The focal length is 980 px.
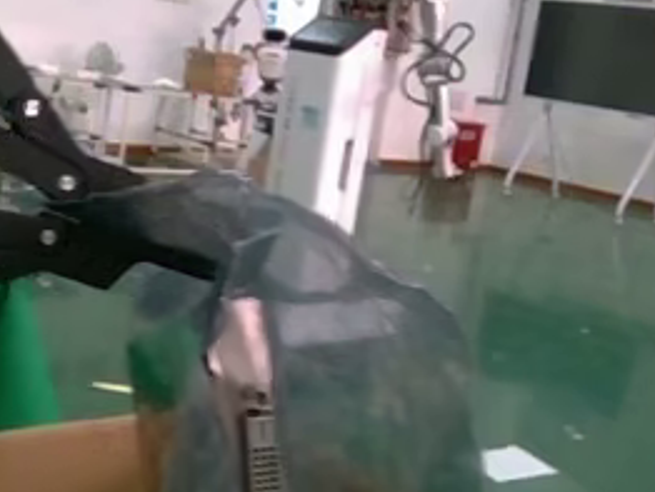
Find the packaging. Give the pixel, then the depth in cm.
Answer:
(326, 380), 18.6 cm

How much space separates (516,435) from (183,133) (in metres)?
3.51

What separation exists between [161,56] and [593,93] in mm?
3008

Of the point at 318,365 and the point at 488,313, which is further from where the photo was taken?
the point at 488,313

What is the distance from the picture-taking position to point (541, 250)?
5.58m

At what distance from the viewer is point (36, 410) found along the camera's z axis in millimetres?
1045

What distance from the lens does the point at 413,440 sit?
0.626ft

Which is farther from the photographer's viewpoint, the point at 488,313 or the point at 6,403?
the point at 488,313

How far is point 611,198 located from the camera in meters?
7.16

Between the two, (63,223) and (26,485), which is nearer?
(63,223)

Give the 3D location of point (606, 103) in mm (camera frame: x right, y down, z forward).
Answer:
(1912, -990, 6863)

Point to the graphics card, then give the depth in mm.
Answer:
[258, 428], 179 mm

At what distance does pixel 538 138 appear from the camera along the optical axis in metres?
7.35

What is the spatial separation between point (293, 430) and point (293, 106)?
10.630ft

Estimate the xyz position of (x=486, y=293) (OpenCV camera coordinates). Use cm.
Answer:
(72.4, 21.3, 461.0)

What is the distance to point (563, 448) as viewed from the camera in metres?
3.02

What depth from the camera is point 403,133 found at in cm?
693.7

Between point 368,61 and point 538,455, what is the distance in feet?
4.59

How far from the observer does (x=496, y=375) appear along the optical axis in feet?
11.54
